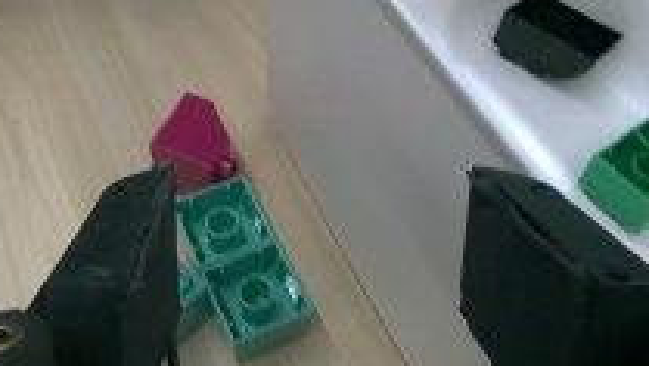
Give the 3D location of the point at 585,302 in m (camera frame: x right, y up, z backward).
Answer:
(0.027, -0.013, -0.074)

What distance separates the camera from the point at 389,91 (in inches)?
6.58

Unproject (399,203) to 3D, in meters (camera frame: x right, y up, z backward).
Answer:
(0.020, -0.006, -0.192)

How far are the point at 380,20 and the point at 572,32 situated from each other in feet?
0.648

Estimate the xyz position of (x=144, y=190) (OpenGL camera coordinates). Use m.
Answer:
(-0.025, -0.001, -0.092)

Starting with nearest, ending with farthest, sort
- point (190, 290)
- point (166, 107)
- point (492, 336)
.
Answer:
1. point (492, 336)
2. point (190, 290)
3. point (166, 107)

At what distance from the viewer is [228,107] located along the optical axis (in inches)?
12.53

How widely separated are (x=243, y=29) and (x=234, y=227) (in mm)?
132

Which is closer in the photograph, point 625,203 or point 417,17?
point 625,203

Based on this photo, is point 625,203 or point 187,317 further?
point 625,203

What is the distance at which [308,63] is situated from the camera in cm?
21.9

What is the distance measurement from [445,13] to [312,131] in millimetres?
124

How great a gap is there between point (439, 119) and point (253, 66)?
0.668ft

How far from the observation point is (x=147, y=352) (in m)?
0.078

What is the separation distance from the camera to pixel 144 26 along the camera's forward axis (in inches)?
13.57

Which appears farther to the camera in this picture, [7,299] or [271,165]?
[271,165]

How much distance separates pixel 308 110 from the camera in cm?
24.1

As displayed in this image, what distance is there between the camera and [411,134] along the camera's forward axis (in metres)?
0.165

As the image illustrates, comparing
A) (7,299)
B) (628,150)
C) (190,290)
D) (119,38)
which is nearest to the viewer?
(190,290)

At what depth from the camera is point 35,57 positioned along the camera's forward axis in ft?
1.077

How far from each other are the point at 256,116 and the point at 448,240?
0.545 feet

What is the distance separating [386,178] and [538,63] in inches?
6.36

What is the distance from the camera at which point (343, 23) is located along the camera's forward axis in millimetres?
178
